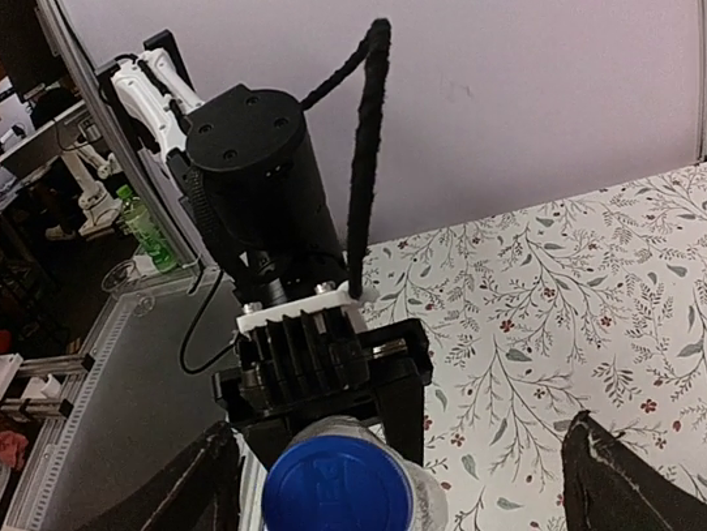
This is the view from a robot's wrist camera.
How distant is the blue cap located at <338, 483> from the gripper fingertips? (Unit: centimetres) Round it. 2
